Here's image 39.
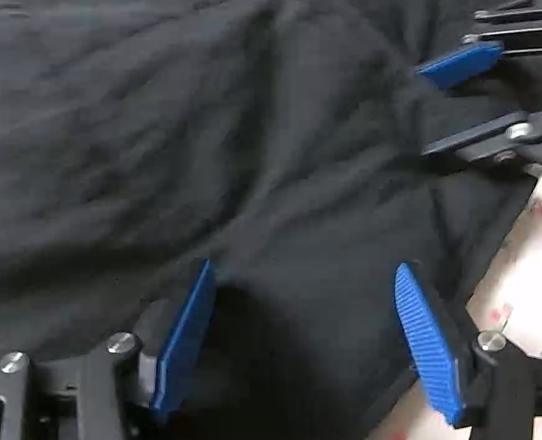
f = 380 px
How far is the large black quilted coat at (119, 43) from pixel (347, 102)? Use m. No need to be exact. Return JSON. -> {"value_m": 0.12}
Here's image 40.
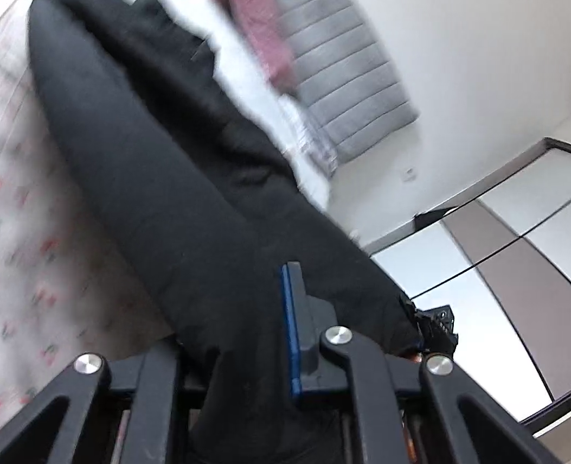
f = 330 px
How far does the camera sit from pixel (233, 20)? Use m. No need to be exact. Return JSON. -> {"value_m": 1.41}
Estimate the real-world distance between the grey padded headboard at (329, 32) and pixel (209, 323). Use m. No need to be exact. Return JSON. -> {"value_m": 1.99}
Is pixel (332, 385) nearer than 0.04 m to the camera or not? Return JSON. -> {"value": false}
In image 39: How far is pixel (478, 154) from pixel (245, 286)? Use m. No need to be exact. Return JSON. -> {"value_m": 0.12}
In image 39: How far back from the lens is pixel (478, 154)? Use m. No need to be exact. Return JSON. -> {"value_m": 0.16}
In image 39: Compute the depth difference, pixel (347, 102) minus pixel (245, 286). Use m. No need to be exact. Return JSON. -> {"value_m": 0.04}
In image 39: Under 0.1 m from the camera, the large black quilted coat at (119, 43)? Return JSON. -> {"value": false}
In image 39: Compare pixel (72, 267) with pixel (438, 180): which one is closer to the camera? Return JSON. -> {"value": "pixel (72, 267)"}
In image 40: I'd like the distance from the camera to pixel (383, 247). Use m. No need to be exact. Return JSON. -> {"value_m": 2.19}
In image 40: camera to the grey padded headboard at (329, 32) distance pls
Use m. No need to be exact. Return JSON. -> {"value_m": 1.67}
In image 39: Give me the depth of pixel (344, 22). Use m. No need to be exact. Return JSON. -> {"value_m": 0.21}
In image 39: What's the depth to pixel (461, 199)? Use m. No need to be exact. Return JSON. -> {"value_m": 0.17}
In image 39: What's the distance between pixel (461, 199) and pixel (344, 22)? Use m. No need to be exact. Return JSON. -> {"value_m": 0.13}
